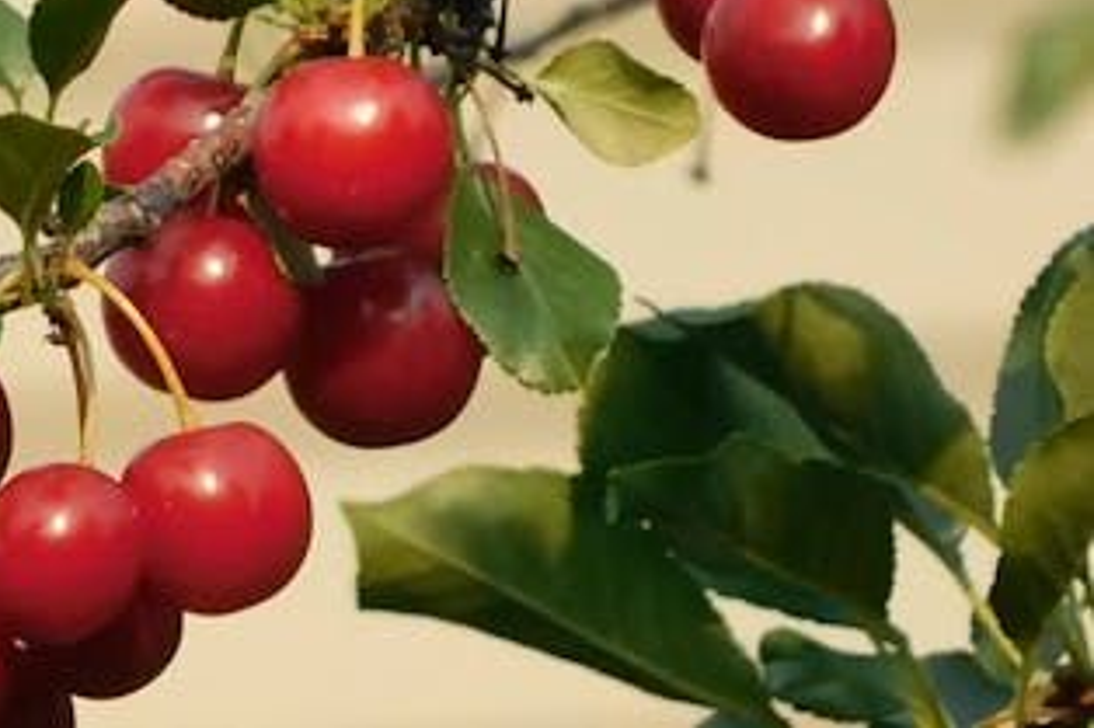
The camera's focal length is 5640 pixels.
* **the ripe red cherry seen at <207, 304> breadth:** 0.8 inches
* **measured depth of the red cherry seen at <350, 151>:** 20.9 inches
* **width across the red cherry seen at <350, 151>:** 0.7 inches
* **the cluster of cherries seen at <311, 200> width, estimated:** 1.7 inches
